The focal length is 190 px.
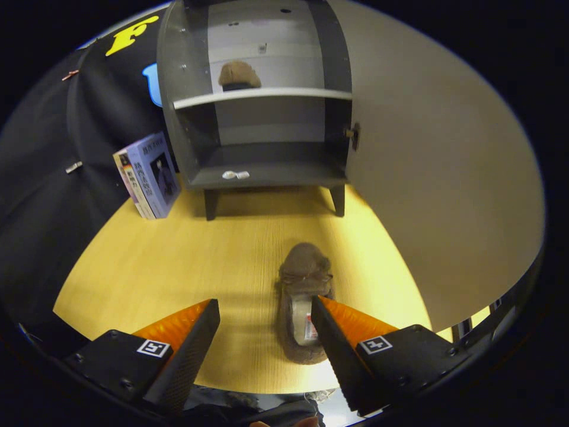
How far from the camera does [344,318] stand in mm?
104

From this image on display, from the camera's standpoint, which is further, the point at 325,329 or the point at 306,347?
the point at 306,347

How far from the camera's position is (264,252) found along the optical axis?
37.8cm

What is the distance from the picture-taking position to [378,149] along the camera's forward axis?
0.789 ft

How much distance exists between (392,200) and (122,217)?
2.397 ft

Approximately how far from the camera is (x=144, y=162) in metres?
0.374

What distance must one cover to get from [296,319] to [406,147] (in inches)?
10.24

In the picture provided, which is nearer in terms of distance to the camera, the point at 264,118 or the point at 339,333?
the point at 339,333

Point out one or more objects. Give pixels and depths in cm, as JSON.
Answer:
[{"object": "wooden table", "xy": [178, 267], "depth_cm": 33.9}, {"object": "dark grey shoe cabinet", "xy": [261, 101], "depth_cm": 51.3}]

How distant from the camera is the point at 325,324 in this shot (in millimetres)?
105

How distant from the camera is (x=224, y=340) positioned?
22.0 cm

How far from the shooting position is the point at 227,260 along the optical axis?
0.360m

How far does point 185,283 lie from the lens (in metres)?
0.307

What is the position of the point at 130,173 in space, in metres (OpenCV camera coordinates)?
(-0.387, -0.124, 0.372)

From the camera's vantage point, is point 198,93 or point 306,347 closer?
point 306,347

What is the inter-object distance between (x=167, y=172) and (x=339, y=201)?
19.66 inches

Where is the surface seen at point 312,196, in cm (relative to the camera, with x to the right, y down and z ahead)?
(8.1, -5.6, 55.9)

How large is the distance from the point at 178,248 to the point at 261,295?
0.231 m
